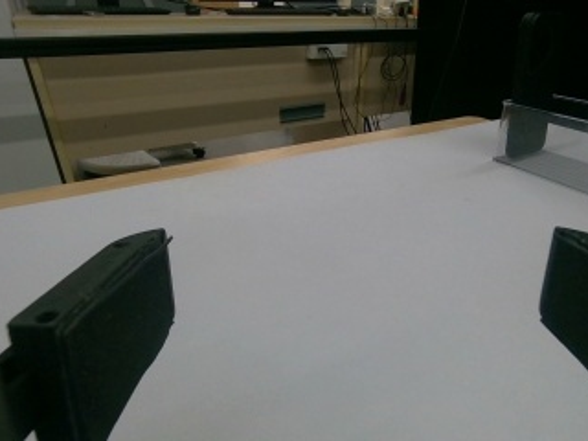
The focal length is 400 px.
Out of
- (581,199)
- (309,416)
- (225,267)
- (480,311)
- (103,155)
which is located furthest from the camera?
(103,155)

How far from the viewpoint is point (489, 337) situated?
0.23 metres

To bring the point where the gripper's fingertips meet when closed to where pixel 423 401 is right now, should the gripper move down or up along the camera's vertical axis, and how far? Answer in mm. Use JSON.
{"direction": "down", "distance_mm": 82}

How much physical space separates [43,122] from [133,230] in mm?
1134

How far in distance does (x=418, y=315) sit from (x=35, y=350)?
0.736ft

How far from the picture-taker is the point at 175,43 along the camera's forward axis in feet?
3.46

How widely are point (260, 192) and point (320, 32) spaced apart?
974mm

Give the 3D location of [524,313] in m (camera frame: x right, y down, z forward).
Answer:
(0.147, 0.059, 0.246)

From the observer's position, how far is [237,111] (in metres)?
1.53

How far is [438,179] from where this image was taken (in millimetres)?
438

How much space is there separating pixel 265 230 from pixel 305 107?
1.40 m

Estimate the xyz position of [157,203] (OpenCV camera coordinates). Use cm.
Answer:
(-13.1, -1.7, 39.1)

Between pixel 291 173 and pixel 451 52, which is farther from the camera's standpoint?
pixel 451 52

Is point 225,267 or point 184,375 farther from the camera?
point 225,267

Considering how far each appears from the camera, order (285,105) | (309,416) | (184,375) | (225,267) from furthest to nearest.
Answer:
(285,105) > (225,267) > (184,375) > (309,416)

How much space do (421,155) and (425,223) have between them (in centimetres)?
18.3

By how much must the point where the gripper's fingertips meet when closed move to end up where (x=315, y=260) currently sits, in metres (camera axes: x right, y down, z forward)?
(0.001, 0.023, 0.191)

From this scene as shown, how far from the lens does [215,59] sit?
1411mm

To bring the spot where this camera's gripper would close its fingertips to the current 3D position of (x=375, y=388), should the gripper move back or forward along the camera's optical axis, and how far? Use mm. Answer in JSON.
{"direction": "forward", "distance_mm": 87}

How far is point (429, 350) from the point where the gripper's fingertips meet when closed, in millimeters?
141

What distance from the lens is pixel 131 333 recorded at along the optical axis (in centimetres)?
7.6

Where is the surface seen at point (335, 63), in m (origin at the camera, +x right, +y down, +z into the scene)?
(0.171, -0.645, 1.628)

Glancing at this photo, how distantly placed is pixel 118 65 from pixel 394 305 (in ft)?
4.33

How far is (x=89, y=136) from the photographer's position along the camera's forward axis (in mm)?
1344

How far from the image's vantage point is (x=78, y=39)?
941 millimetres

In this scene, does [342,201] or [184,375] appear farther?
[342,201]

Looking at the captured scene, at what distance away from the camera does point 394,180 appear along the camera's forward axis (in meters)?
0.44
